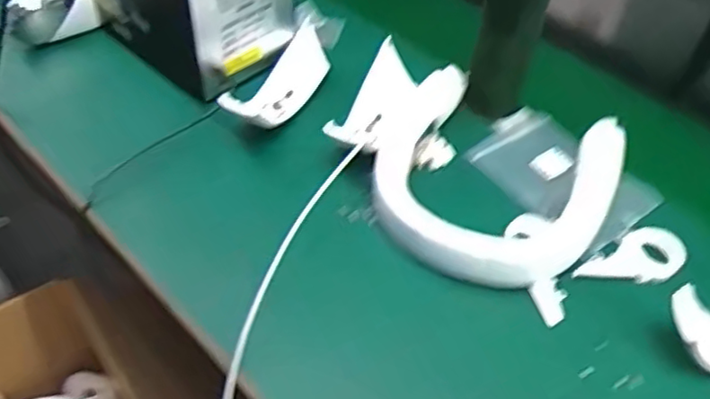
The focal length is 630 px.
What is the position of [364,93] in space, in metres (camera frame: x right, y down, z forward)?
(0.010, -0.107, 0.636)

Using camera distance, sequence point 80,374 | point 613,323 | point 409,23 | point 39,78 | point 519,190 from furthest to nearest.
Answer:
point 80,374 > point 409,23 > point 39,78 > point 519,190 > point 613,323

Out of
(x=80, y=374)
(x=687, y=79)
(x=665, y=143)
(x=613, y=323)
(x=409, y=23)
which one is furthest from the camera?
(x=687, y=79)

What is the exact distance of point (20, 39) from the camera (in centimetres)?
67.1

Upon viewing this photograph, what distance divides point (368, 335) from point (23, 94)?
42.1 centimetres

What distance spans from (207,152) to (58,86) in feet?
0.622

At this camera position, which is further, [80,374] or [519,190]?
[80,374]

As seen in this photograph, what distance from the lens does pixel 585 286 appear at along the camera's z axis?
0.501 m

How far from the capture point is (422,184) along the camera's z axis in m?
0.567

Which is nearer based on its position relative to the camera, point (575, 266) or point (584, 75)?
point (575, 266)

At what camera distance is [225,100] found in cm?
55.7

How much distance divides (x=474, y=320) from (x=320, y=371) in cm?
13.3

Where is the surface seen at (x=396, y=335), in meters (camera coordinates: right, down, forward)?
(0.034, 0.112, 0.519)

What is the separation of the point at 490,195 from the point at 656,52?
212.3 centimetres

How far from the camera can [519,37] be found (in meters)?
0.562

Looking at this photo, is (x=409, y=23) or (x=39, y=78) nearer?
(x=39, y=78)

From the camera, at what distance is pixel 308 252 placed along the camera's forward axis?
54.6cm

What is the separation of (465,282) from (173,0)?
0.368 meters

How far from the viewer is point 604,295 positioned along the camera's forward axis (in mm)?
497

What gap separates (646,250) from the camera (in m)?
0.527

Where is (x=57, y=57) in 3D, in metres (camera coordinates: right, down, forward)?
(-0.319, -0.153, 0.675)

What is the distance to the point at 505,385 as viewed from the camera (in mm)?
484

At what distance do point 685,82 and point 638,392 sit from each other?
104.8 cm
